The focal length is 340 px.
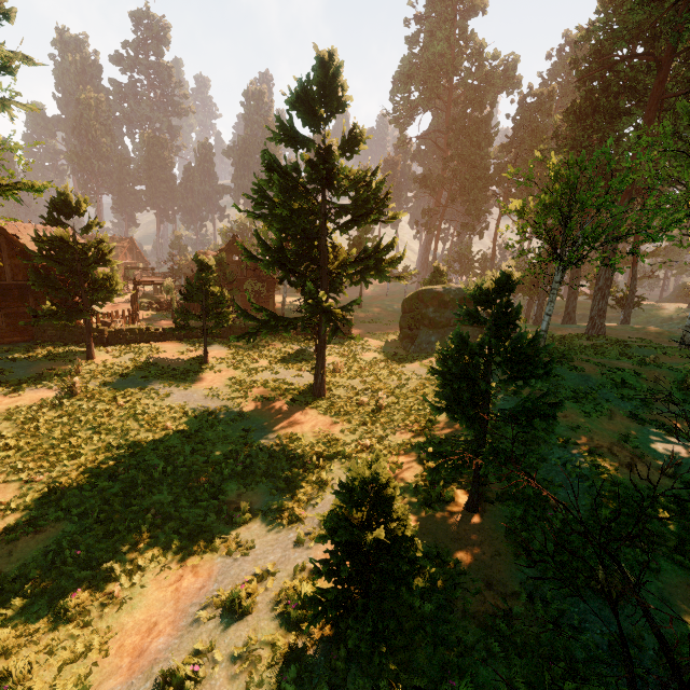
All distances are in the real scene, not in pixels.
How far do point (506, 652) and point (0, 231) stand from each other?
1132 inches

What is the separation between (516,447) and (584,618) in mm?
5692

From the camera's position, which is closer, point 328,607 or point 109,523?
point 328,607

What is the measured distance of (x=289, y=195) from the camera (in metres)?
15.0

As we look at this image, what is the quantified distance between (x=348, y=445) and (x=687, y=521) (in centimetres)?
970

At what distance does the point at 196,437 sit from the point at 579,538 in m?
12.8

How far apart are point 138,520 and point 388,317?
108 feet

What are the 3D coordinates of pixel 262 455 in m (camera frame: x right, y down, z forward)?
(-3.14, 4.20, 13.12)

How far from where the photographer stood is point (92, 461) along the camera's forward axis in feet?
39.2

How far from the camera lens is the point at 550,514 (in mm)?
8648

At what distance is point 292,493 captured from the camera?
10.9 metres

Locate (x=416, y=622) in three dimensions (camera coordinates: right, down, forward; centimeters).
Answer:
(132, 513, 637)

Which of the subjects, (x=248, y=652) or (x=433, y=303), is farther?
(x=433, y=303)

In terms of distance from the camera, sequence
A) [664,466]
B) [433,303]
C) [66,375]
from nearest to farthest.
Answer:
[664,466], [66,375], [433,303]

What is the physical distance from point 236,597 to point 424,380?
529 inches

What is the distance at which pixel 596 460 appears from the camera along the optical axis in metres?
10.7

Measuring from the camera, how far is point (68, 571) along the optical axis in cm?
833

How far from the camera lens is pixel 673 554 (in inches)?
302

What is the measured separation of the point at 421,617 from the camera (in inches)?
253

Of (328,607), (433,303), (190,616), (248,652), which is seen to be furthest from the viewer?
(433,303)

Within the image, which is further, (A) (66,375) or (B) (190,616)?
(A) (66,375)

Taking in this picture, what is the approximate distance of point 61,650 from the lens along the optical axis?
675 centimetres

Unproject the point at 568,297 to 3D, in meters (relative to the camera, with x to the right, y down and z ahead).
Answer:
(23.26, -4.99, 35.88)
